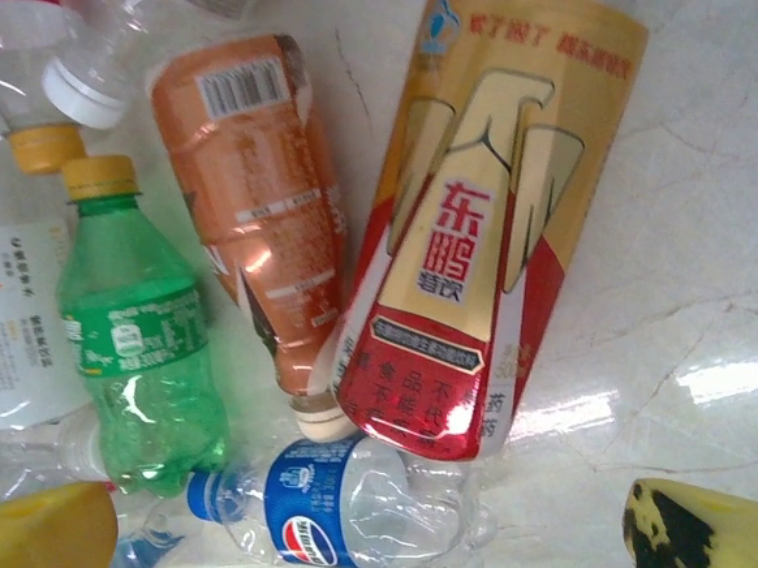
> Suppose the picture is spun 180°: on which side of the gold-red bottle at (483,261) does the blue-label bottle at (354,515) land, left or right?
right
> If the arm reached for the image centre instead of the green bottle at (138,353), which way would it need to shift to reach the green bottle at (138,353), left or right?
left
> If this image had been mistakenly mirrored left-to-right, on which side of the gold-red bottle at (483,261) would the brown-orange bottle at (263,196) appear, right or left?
right
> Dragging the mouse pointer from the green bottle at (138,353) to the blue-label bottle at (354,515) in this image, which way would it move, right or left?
right
